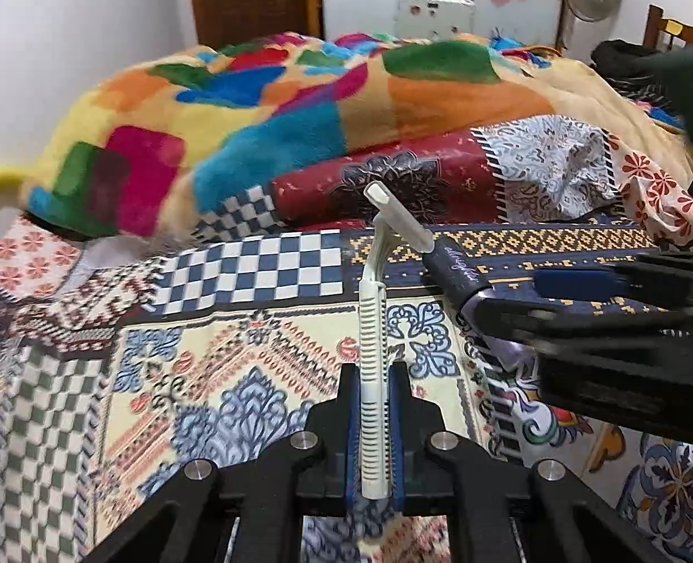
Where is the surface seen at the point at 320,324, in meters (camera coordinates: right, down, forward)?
(-0.015, 0.025, 0.200)

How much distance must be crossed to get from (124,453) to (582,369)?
224mm

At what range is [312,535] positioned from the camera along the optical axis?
12.4 cm

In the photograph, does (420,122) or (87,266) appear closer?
(420,122)

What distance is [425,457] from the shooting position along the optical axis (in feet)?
0.243

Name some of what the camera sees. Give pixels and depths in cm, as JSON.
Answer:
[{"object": "white disposable razor", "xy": [375, 319], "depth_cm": 11.9}, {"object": "tube", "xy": [457, 268], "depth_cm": 18.7}, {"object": "colourful patchwork blanket", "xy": [319, 111], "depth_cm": 30.4}]

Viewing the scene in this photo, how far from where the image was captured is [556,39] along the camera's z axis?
1378mm

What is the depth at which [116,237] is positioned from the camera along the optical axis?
38.1 centimetres

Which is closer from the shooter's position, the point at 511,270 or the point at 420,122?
the point at 511,270

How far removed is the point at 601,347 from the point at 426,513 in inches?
2.75

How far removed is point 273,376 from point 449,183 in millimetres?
226

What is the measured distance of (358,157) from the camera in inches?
12.35

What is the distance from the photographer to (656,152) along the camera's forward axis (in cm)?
28.6

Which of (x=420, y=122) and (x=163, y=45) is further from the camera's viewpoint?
(x=163, y=45)

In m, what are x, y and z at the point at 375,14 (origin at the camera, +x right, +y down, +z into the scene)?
(0.120, -1.411, 1.413)

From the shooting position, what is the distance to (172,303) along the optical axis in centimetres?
22.5

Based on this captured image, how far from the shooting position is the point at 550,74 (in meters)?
0.443

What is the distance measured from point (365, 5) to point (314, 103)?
1667mm
